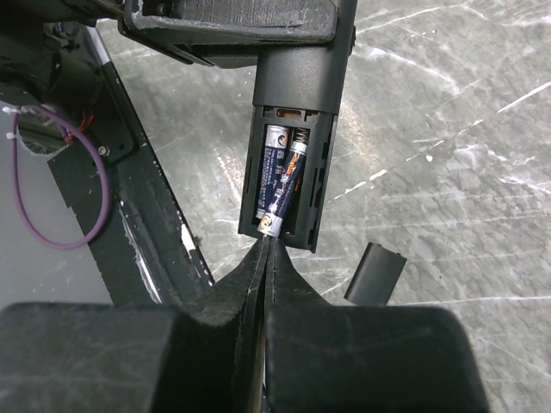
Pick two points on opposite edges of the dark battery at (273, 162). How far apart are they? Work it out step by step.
Real span ≈ 3.6 cm
Edges: (267, 207), (279, 126)
Span in the image = sqrt((279 - 267)^2 + (207 - 126)^2) = 82 px
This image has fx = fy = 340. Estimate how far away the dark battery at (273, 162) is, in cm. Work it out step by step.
Distance = focal length * real span / span in the image = 340 * 3.6 / 82 = 14.9 cm
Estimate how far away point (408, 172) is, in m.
0.334
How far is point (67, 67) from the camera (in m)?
0.346
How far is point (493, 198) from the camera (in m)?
0.318
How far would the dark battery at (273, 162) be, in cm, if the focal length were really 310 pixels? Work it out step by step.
Distance = focal length * real span / span in the image = 310 * 3.6 / 82 = 13.6 cm
